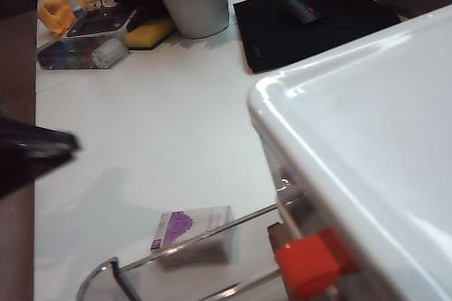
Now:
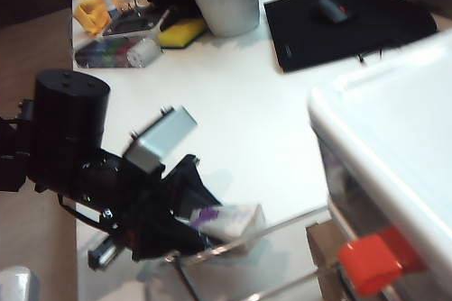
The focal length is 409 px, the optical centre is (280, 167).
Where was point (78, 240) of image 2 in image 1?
[35, 246]
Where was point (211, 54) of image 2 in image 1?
[180, 55]
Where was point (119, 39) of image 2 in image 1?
[84, 39]
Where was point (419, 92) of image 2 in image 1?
[361, 85]
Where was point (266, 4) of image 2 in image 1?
[236, 5]
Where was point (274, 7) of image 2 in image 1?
[243, 8]
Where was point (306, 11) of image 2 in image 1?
[275, 12]
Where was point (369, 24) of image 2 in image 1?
[337, 25]
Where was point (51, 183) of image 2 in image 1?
moved
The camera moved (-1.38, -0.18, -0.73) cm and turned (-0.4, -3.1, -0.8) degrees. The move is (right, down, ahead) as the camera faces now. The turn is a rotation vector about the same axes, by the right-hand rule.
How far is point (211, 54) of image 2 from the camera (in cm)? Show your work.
Match in image 1: (180, 55)
Lens distortion: small
With the camera's turn undone = (180, 55) rotated by (0.4, 3.1, 0.8) degrees = (205, 52)
Shift in x = 205 − 211 = -6 px, too small to triangulate
Depth ≈ 88.3 cm
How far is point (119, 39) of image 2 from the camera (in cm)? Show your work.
Match in image 1: (84, 39)
Lens distortion: small
With the camera's turn undone = (84, 39) rotated by (0.4, 3.1, 0.8) degrees = (112, 36)
Shift in x = 112 − 119 = -7 px, too small to triangulate
Depth ≈ 98.5 cm
